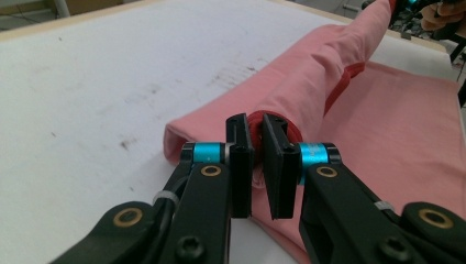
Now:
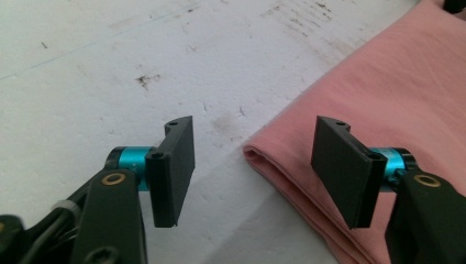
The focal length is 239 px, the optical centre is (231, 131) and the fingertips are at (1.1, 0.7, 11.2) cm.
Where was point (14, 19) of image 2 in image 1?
[31, 121]
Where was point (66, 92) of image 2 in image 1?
[71, 162]
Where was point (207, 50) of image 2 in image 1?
[168, 116]
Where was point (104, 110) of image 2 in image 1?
[99, 168]
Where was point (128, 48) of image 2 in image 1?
[111, 126]
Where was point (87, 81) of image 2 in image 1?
[85, 152]
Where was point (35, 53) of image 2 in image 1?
[48, 140]
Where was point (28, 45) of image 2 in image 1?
[42, 137]
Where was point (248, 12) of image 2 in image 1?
[197, 84]
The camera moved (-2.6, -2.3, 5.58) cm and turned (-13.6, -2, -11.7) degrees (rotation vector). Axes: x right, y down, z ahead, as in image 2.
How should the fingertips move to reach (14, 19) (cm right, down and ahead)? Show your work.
In image 1: (31, 121)
Lens distortion: small, but the parallax is too slight for a reliable depth
Depth ~ 14.0 cm
Right of the camera = (x - centre x) * depth / focal length = (14 - 231) * 14.0 / 239 = -12.7 cm
Down from the camera = (y - centre y) * depth / focal length = (19 - 131) * 14.0 / 239 = -6.6 cm
From the fingertips = (right, down, depth) - fingertips = (-12.7, -6.6, 14.0) - (1.1, 0.7, 11.2) = (-13.8, -7.3, 2.8) cm
Between the fingers? no
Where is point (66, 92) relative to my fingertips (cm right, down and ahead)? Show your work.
In image 1: (71, 162)
Lens distortion: small
Without the rotation = (71, 162) rotated by (13.6, 2, 11.7) degrees = (84, 73)
Disparity in y = 73 - 92 = -19 px
Pixels from centre = 73 - 131 = -58 px
Depth = (focal length * move down - pixels from centre * move ahead) / disparity = (239 * (-2.3) - (-58) * 5.58) / (-19) = (-549.7 - (-323.64)) / (-19) = -226.06 / (-19) = 11.9 cm
Right of the camera = (x - centre x) * depth / focal length = (66 - 231) * 11.9 / 239 = -8.2 cm
Down from the camera = (y - centre y) * depth / focal length = (92 - 131) * 11.9 / 239 = -1.9 cm
From the fingertips = (right, down, depth) - fingertips = (-8.2, -1.9, 11.9) - (1.1, 0.7, 11.2) = (-9.3, -2.6, 0.7) cm
Between the fingers? no
